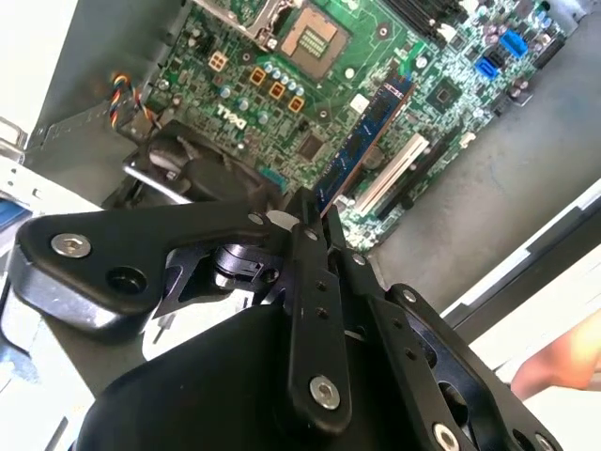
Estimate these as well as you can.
In this image, is the surface at (301,354) over 20 cm away from the camera? Answer yes or no.
Answer: No.
In this image, is the surface at (325,129) over 10 cm away from the camera? Answer yes or no.
Answer: Yes.
In this image, is the surface at (426,33) over 50 cm away from the camera? Answer yes or no.
Answer: No.
In this image, is the surface at (60,82) over 40 cm away from the camera? Answer yes or no.
Answer: No.
In this image, is the surface at (72,31) over 30 cm away from the camera? Answer yes or no.
Answer: No.
In this image, is the surface at (526,20) over 60 cm away from the camera? Answer yes or no.
Answer: No.
In this picture, how far from the camera is the surface at (285,291) in cm? Answer in a sentence.
Answer: The photo places the surface at (285,291) at a depth of 9.5 cm.
Give the 3D distance separating the surface at (426,33) and the surface at (325,129). Answer in cm. Answer in a sentence.
Answer: A string stretched from the surface at (426,33) to the surface at (325,129) would measure 10.4 cm.
